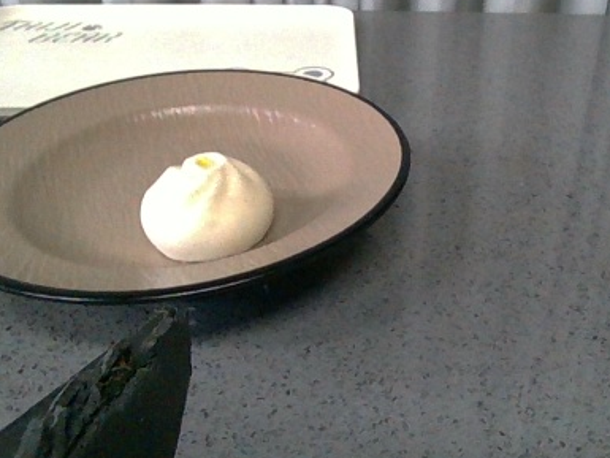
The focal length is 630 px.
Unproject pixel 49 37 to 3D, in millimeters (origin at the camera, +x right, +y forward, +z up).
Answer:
(-246, 629, 187)

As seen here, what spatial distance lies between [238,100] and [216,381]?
189 millimetres

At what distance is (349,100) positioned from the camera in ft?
1.194

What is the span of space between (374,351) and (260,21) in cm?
46.1

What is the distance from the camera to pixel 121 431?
8.3 centimetres

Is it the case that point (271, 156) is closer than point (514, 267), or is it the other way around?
point (514, 267)

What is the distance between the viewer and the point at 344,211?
271 millimetres

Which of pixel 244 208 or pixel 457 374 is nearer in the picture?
pixel 457 374

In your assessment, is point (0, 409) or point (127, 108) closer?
point (0, 409)

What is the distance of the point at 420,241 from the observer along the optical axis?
1.076 ft

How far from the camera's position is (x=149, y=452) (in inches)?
3.60

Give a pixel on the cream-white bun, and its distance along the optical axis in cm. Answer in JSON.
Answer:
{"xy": [205, 206], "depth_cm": 26.6}

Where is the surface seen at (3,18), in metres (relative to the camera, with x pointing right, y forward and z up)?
(-0.315, 0.685, 0.222)

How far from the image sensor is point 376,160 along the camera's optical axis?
0.310 meters

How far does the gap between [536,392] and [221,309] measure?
0.456 ft

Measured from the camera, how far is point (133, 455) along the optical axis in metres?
0.087

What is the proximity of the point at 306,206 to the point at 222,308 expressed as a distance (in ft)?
0.203

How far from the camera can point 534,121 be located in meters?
0.448

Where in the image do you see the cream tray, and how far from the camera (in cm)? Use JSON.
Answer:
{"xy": [159, 34], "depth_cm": 62.6}
